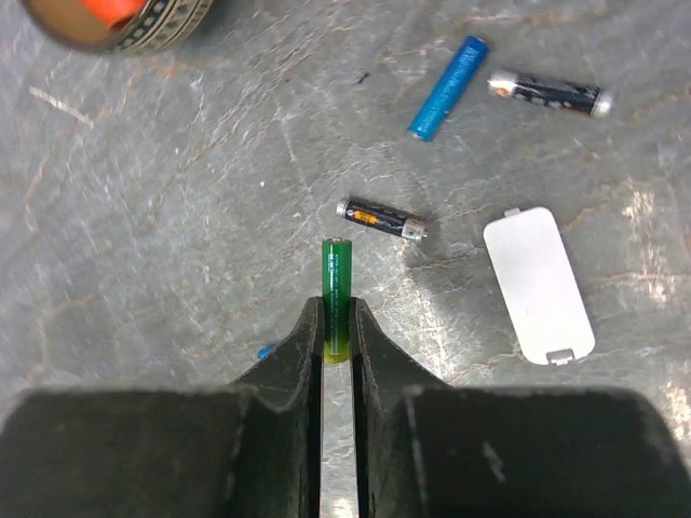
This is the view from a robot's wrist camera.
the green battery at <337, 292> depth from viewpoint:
14 cm
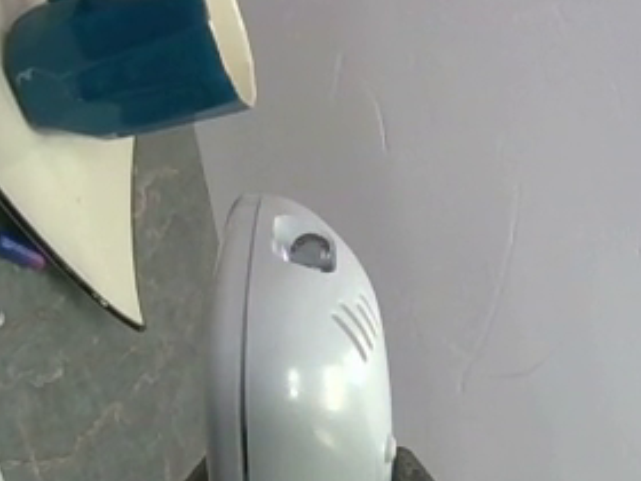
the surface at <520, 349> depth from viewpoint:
80 cm
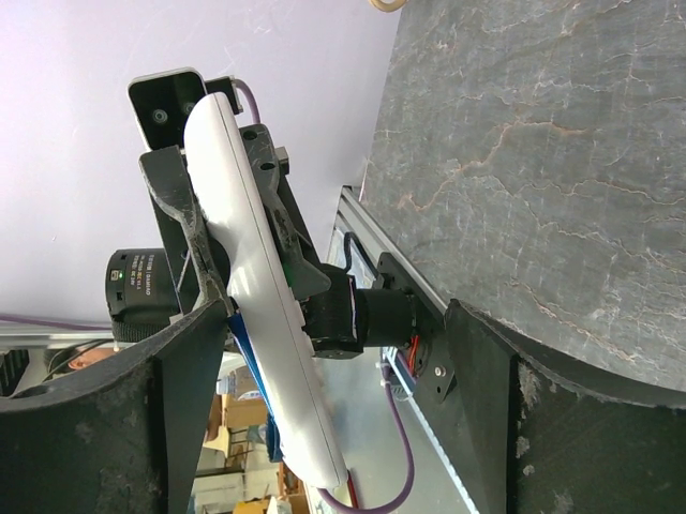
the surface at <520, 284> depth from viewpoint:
32 cm
